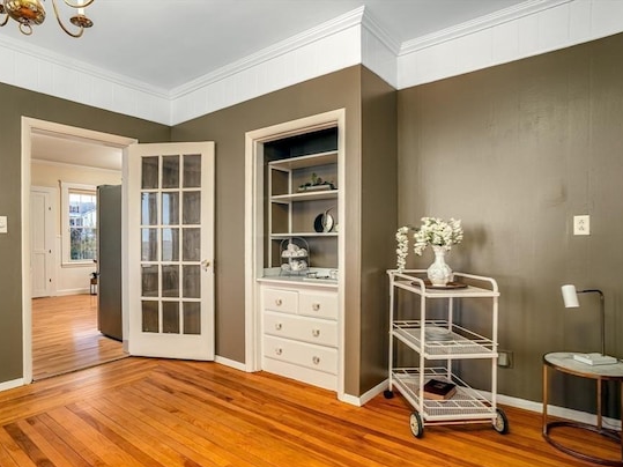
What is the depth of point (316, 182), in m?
3.426
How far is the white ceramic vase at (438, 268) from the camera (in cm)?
253.7
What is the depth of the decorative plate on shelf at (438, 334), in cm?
265.3
